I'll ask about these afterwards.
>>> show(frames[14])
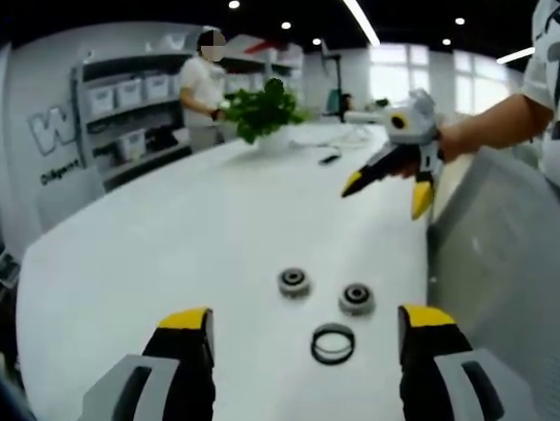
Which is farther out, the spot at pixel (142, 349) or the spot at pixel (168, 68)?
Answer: The spot at pixel (168, 68) is the farther one.
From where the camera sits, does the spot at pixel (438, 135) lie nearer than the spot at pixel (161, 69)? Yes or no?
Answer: Yes
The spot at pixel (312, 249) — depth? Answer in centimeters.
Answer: About 35.1 cm.
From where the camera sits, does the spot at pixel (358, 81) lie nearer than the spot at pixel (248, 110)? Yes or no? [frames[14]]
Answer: No
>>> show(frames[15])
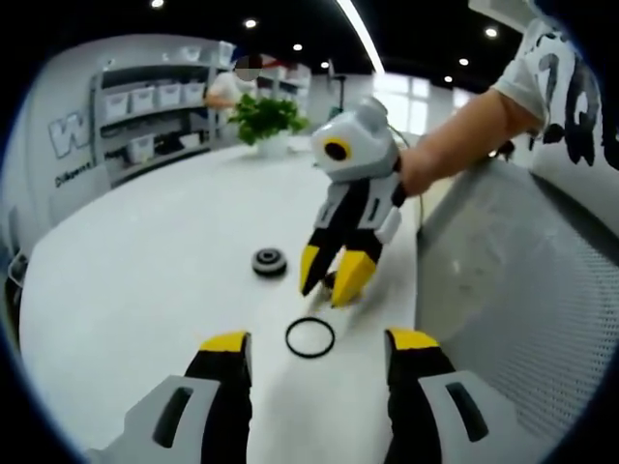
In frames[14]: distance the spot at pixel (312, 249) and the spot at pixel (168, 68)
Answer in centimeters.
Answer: Looks like 294.9 cm.
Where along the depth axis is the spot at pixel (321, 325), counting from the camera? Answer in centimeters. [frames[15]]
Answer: Depth: 18.3 cm.
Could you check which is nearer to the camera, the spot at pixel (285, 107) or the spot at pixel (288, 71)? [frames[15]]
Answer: the spot at pixel (285, 107)
